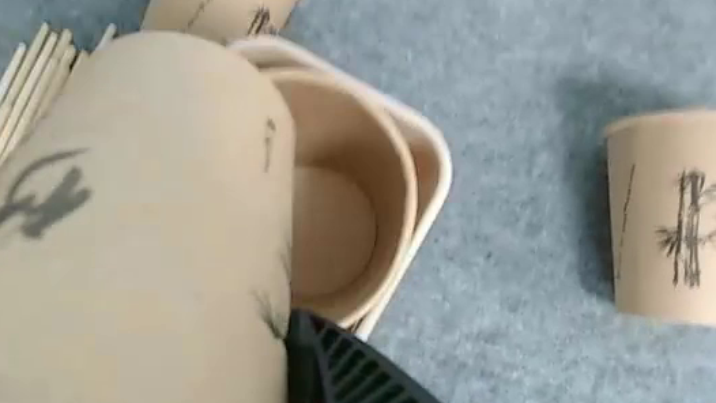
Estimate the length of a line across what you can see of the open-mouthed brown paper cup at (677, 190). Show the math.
Real size ~ 8.8 cm
Edges: (677, 112), (677, 320)
Size in the image = 320 - 112 = 208 px
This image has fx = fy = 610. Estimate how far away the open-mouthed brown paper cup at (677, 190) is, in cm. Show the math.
Depth = focal length * real size / size in the image = 610 * 8.8 / 208 = 25.8 cm
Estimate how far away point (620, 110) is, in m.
0.33
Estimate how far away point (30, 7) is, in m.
0.35
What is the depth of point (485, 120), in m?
0.33
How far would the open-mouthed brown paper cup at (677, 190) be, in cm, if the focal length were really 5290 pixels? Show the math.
Depth = focal length * real size / size in the image = 5290 * 8.8 / 208 = 223.8 cm
